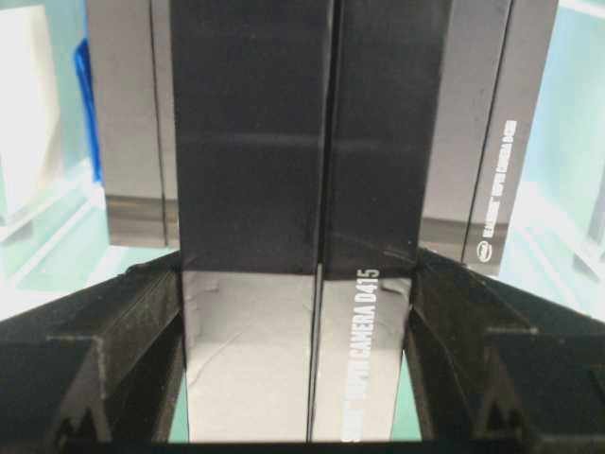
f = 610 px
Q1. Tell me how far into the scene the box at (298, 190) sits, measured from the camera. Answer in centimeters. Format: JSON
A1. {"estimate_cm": 12.7}

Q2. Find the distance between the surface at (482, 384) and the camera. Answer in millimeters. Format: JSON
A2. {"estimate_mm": 97}

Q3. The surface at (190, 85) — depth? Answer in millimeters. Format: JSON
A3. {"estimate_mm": 116}

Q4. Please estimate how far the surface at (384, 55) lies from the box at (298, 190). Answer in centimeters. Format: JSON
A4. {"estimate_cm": 3.2}

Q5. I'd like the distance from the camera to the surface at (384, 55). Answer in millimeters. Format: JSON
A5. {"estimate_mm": 115}

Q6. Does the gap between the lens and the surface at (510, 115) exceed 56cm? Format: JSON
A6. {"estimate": false}

